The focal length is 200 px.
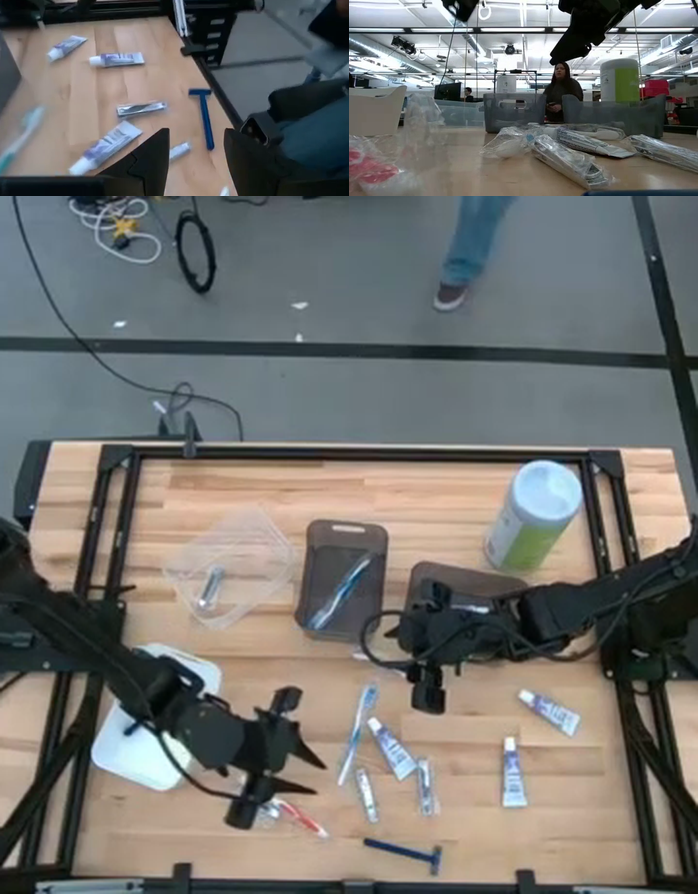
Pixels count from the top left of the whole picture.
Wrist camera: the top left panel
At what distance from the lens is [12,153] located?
0.834ft

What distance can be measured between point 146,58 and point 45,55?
7.79 inches

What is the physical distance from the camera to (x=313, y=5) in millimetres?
2723

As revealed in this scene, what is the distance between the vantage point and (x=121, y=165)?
0.220ft

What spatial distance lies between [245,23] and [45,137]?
7.719 ft

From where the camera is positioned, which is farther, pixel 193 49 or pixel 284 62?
pixel 284 62

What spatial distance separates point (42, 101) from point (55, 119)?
48 mm

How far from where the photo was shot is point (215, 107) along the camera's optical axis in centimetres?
33.8

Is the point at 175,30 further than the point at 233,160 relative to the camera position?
Yes

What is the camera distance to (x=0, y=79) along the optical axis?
298mm

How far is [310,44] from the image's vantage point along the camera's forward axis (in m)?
2.035

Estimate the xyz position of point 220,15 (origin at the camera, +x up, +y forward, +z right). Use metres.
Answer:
(0.244, 0.591, 0.136)

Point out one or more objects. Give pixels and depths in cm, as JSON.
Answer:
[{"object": "razor", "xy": [204, 117], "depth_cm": 30.9}]

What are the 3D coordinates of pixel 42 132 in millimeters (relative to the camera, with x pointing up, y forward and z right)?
(-49, 283, -186)

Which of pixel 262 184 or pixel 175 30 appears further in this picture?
pixel 175 30

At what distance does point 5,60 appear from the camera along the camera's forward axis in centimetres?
31.2

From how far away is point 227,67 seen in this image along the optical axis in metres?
1.627

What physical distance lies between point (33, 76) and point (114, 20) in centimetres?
25.1
